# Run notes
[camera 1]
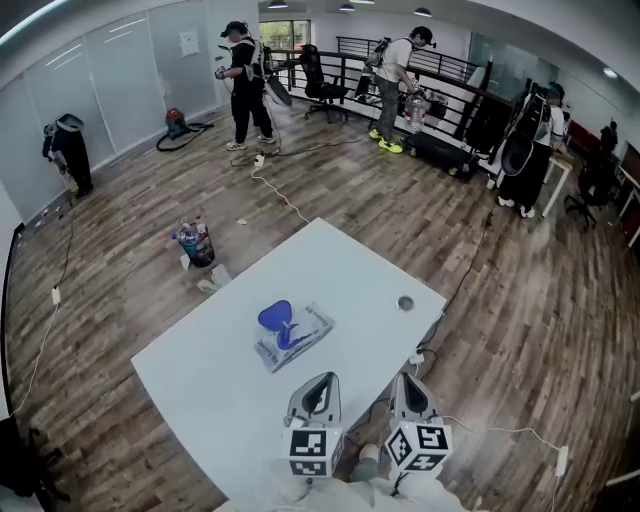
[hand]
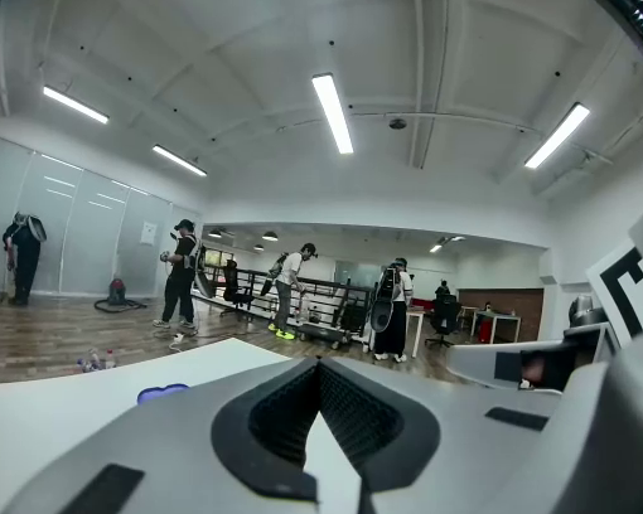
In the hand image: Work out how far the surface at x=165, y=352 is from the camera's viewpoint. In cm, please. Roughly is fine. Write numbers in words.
one hundred forty-nine centimetres
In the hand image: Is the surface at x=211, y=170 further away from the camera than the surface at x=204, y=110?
yes
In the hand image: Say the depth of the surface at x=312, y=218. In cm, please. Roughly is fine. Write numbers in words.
three hundred sixty-one centimetres
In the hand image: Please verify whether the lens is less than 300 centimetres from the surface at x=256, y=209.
no
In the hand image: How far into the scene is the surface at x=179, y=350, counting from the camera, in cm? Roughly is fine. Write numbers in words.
one hundred sixty-one centimetres
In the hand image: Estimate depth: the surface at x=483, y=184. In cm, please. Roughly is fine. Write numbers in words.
two hundred seventy-three centimetres
